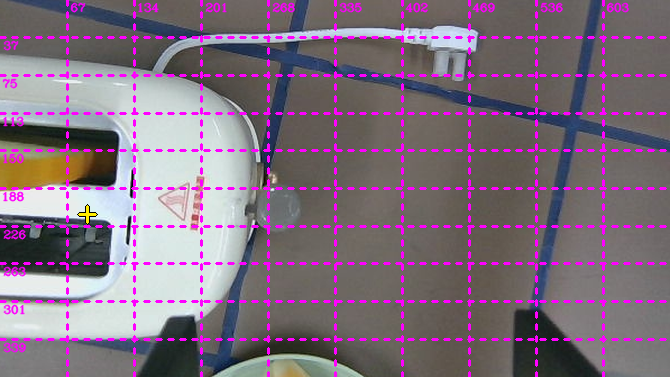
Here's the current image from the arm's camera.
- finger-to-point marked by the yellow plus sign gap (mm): 143
